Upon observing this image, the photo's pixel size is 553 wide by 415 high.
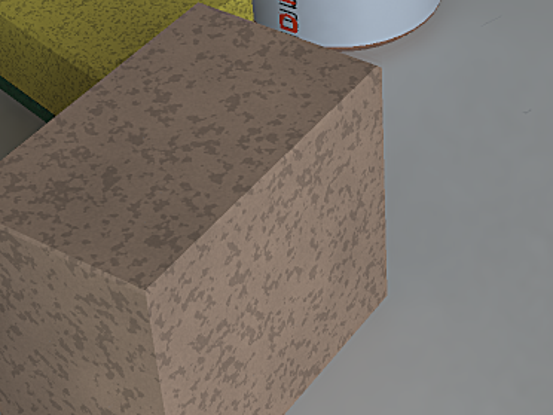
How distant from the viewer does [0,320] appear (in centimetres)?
39.2

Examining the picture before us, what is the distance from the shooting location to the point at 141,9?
510 millimetres

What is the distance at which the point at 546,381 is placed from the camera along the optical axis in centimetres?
43.1

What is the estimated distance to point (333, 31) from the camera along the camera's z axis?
0.542m

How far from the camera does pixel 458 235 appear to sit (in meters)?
0.477

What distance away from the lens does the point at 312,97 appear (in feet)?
1.295

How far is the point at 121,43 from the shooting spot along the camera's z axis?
0.496m

